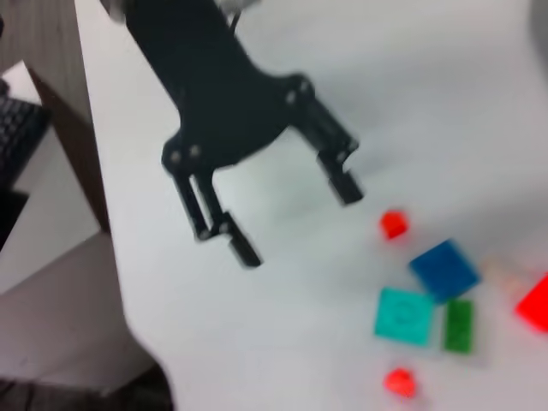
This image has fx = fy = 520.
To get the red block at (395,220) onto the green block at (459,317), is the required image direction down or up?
down
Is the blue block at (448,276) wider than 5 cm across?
No
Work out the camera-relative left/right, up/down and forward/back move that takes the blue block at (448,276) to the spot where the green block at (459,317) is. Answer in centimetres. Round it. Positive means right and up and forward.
[+0, -2, -1]
